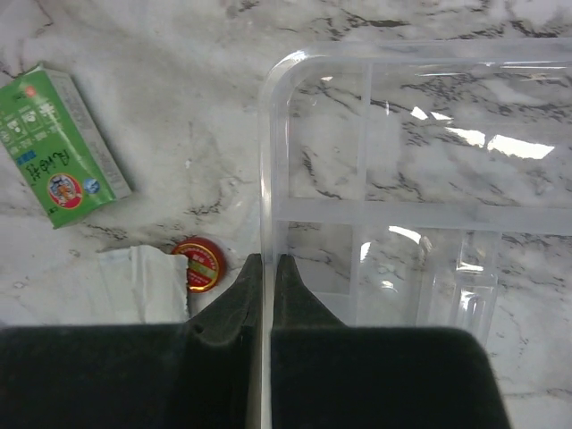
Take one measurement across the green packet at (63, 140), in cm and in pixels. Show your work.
Real size ≈ 3.5 cm
Endpoints: (17, 165), (94, 124)
Size in the image = √((94 − 17)² + (165 − 124)²) = 87 px
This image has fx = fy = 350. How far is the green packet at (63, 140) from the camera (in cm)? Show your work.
Distance = focal length × real size ÷ size in the image = 350 × 3.5 ÷ 87 = 14.1 cm
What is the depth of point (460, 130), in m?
0.13
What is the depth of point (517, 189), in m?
0.14
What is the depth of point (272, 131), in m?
0.14
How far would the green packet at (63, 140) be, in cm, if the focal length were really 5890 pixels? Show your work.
Distance = focal length × real size ÷ size in the image = 5890 × 3.5 ÷ 87 = 237.0 cm
